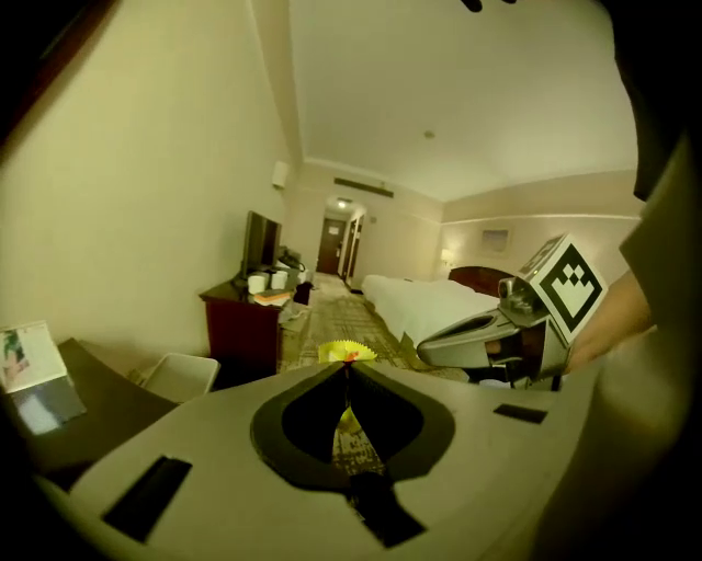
Using depth, how far is the point at (309, 339) from the point at (364, 196)?
[A] 3.22 m
[B] 6.32 m
[C] 2.30 m
[D] 4.51 m
A
Quick one: depth of the point at (432, 151)?
[A] 7.19 m
[B] 2.17 m
[C] 13.10 m
[D] 3.95 m
B
distance camera the point at (380, 197)
[A] 3.63 m
[B] 5.15 m
A
Report the depth value at the point at (488, 302).
[A] 0.25 m
[B] 0.95 m
[C] 0.49 m
[D] 1.87 m
D
Range to the point at (474, 187)?
[A] 2.80 m
[B] 1.37 m
[C] 0.67 m
A
